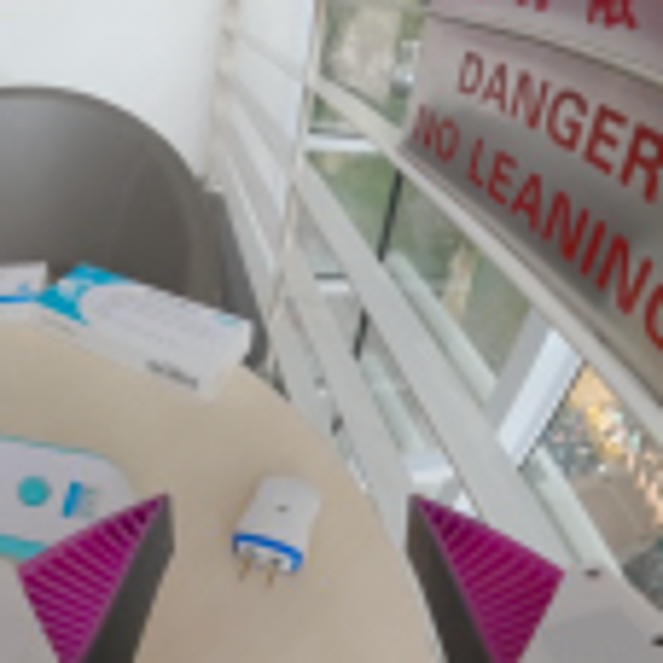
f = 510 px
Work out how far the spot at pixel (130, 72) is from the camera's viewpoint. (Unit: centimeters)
Roughly 175.3 cm.
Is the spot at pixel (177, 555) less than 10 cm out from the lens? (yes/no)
No.
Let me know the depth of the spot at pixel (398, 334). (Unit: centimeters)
I'd estimate 54.8 cm.
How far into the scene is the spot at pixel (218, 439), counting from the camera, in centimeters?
Looks like 29.4 cm.
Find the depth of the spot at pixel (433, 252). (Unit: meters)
Its depth is about 2.407 m.
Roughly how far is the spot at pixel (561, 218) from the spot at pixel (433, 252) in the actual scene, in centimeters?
It comes to 214.6 cm.
